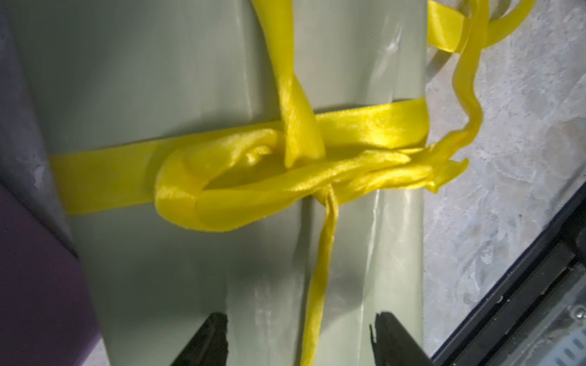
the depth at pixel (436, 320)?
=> 20.4 cm
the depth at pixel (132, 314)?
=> 10.0 cm
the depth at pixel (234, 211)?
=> 8.4 cm
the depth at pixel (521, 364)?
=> 22.1 cm
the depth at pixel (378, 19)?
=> 8.7 cm
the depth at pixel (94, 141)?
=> 8.7 cm
